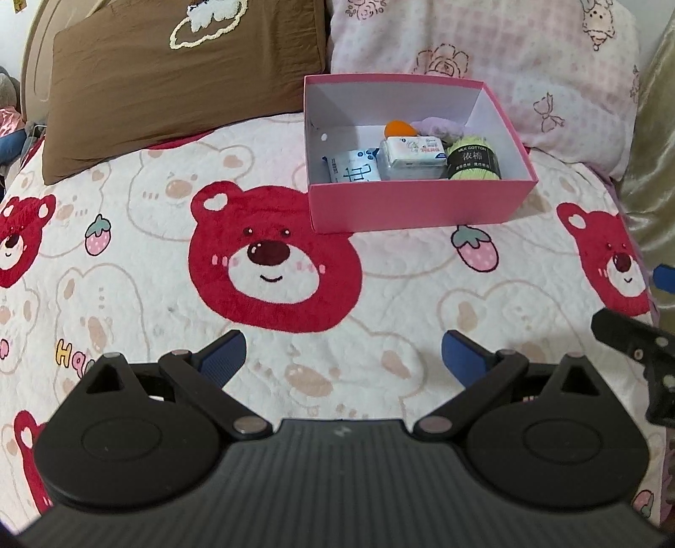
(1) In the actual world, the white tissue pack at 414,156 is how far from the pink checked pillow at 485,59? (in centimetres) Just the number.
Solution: 24.8
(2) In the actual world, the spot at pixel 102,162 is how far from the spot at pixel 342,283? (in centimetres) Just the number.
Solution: 52.8
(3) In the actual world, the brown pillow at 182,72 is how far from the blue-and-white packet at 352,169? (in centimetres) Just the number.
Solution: 34.1
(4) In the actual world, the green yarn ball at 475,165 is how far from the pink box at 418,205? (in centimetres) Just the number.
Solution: 10.6
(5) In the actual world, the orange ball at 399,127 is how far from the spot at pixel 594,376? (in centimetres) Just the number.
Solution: 45.2
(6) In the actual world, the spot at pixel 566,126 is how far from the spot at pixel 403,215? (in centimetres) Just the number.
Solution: 38.8
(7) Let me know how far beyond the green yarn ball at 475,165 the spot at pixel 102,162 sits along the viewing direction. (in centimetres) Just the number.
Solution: 9.0
